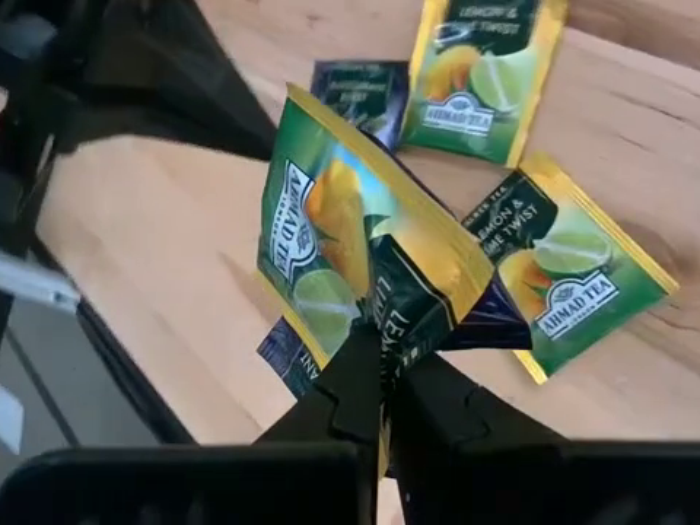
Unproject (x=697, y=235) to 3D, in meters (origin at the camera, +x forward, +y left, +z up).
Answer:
(0.175, -0.128, 0.010)

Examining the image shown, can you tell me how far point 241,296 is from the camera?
30.2cm

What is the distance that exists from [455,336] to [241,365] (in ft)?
0.750

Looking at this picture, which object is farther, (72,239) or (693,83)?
(72,239)

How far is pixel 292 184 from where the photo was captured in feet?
0.391

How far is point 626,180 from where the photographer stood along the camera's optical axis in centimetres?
18.8

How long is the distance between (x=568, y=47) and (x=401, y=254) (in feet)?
0.526

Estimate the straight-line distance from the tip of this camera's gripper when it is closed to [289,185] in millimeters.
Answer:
46

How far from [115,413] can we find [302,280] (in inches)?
12.81

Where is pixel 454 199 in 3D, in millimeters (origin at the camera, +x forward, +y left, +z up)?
(227, -50, 30)

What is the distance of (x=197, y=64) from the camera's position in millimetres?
169

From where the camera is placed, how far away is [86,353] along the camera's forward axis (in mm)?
400

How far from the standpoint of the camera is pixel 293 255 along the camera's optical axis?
12.5 centimetres

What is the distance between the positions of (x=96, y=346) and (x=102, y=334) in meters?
0.014

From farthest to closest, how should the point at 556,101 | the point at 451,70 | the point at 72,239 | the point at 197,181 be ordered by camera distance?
the point at 72,239, the point at 197,181, the point at 451,70, the point at 556,101

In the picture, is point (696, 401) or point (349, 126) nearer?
point (349, 126)

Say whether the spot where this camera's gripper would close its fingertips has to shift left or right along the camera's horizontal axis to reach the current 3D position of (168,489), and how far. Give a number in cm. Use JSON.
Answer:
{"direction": "left", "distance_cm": 2.2}

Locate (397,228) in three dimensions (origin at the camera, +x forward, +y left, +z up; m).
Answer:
(0.094, -0.009, 0.007)

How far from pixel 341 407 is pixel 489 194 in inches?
6.59

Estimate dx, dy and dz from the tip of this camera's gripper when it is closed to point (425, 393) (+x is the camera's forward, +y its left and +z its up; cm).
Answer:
(-3.7, -0.3, -0.1)

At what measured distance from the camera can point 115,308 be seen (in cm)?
37.9

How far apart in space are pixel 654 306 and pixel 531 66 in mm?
111

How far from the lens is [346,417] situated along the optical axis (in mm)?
64

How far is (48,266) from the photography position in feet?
1.436

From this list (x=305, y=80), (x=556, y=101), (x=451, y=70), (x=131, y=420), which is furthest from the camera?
(x=131, y=420)

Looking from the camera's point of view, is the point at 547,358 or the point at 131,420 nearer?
the point at 547,358

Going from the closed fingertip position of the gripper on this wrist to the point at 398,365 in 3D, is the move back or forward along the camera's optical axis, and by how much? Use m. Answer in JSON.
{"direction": "back", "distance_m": 0.025}
